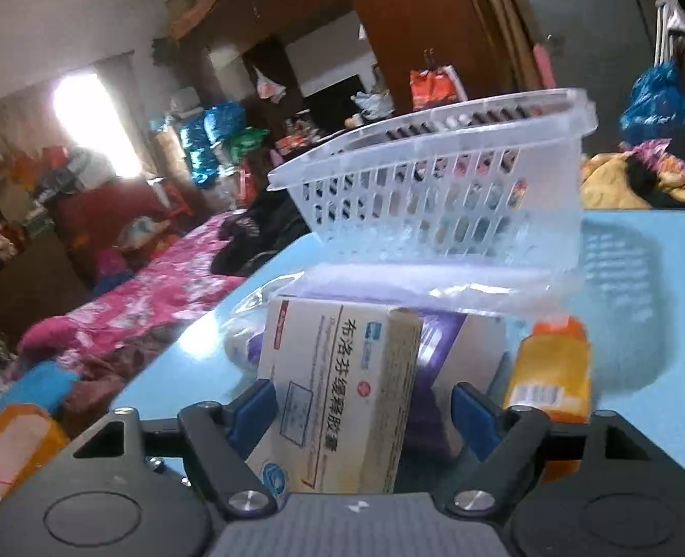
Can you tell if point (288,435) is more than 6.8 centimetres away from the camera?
yep

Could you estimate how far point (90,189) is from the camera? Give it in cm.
Roughly 247.4 centimetres.

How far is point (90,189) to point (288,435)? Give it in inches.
The distance is about 123.9 inches.

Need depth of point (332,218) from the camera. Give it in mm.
337 millimetres.

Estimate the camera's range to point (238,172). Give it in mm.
Around 2962 millimetres.

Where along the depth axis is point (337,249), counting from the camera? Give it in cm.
36.1 centimetres or so.

